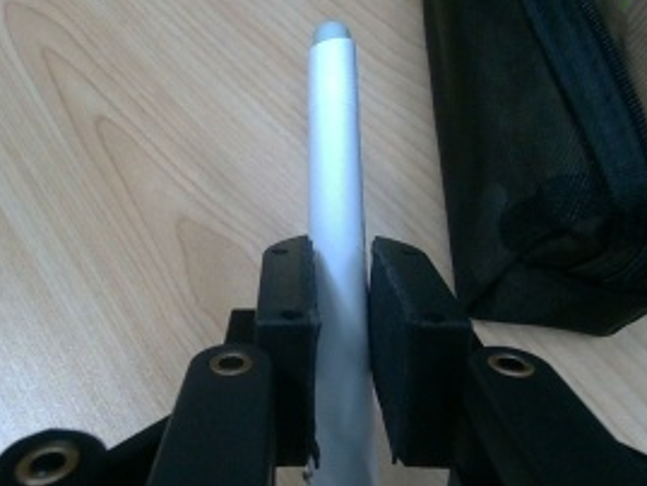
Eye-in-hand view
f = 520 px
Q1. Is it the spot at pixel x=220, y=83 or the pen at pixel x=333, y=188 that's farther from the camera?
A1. The spot at pixel x=220, y=83

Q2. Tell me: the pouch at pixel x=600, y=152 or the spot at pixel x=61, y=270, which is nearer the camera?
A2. The pouch at pixel x=600, y=152

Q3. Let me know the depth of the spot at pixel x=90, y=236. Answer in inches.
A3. Approximately 6.7 in

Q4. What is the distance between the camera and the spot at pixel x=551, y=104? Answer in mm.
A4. Approximately 121 mm

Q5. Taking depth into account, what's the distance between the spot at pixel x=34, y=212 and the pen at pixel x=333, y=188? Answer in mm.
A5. Approximately 117 mm

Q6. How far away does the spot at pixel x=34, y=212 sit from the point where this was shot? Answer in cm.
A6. Approximately 17.3 cm

